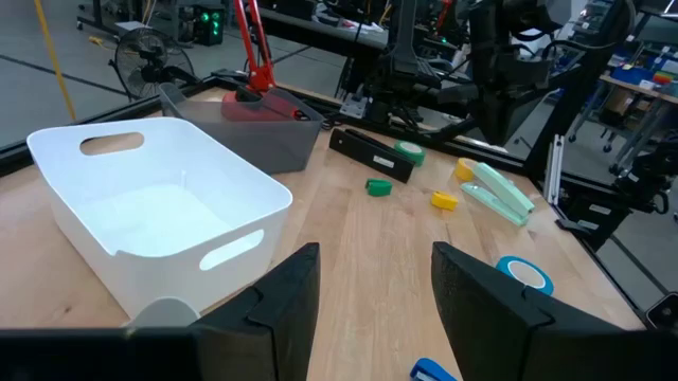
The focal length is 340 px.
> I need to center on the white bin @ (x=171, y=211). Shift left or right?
left
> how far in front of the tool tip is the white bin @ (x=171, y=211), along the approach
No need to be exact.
10 inches
